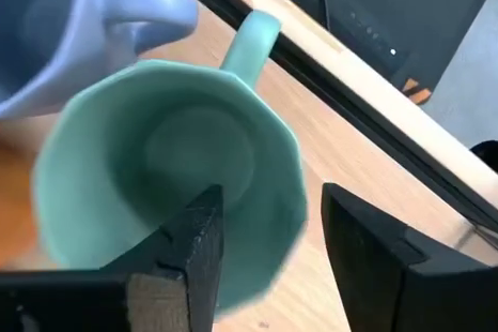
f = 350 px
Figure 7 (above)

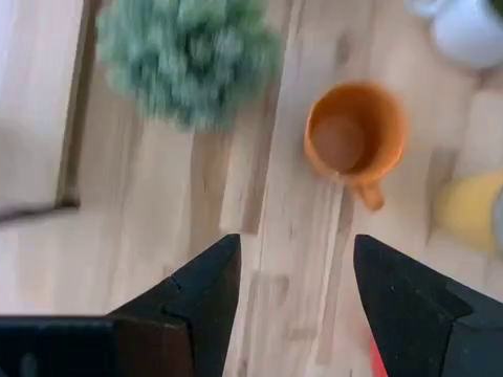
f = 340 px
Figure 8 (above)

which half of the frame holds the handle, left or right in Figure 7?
Left

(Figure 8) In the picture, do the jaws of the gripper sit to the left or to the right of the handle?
Left

